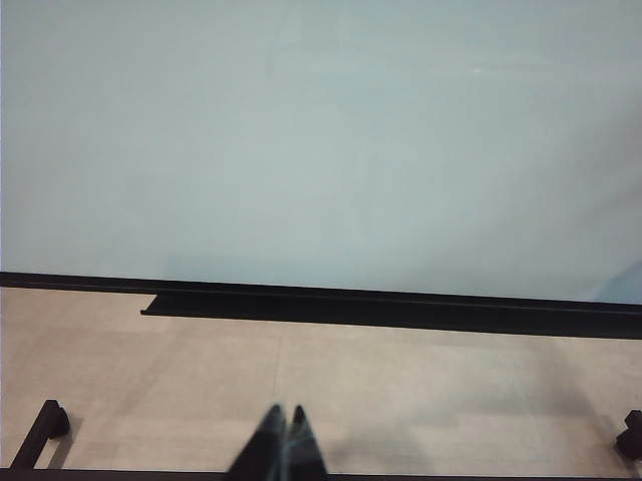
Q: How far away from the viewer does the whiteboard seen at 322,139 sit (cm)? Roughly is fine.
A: Maybe 51 cm.
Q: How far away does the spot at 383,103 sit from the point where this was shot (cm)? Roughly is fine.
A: About 48 cm.
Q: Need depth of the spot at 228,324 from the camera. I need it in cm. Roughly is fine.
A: 57 cm, roughly.
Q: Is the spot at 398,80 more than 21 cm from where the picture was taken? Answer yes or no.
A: yes
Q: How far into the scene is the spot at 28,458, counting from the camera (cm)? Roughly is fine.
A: I'd say 41 cm.
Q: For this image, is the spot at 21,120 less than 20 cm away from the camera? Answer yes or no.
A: no
